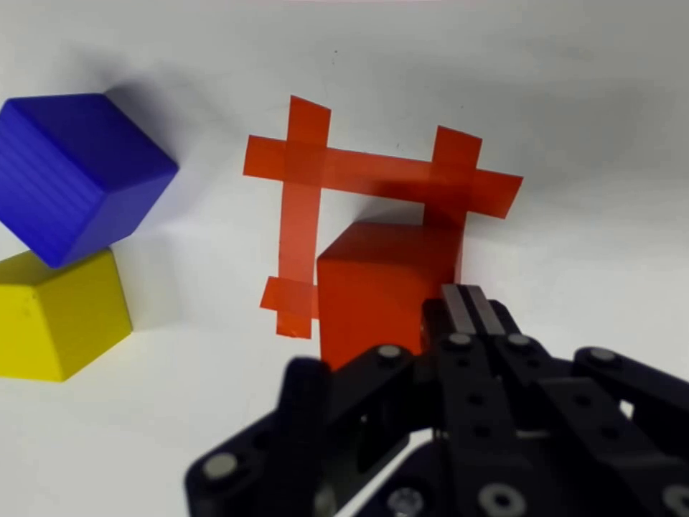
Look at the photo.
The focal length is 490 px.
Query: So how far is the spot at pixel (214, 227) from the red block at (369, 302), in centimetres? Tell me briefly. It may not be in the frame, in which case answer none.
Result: Roughly 10.2 centimetres.
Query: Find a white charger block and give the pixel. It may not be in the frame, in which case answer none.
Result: none
